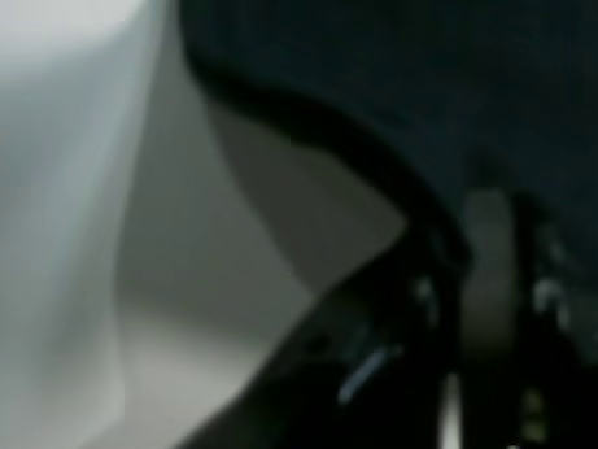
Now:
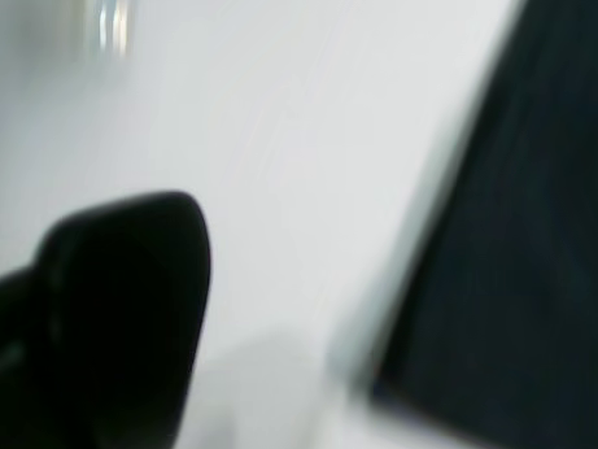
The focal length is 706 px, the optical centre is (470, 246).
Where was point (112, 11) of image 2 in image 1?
out of view
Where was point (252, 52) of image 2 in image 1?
out of view
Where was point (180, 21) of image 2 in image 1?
out of view
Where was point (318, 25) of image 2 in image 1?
out of view
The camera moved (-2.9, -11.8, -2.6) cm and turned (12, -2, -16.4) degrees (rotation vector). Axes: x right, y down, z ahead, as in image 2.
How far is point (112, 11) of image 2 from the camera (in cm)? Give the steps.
Match in image 1: out of view, so can't triangulate
Estimated depth ≈ 21.0 cm
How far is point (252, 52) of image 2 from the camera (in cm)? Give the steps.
Match in image 1: out of view, so can't triangulate
Estimated depth ≈ 21.9 cm
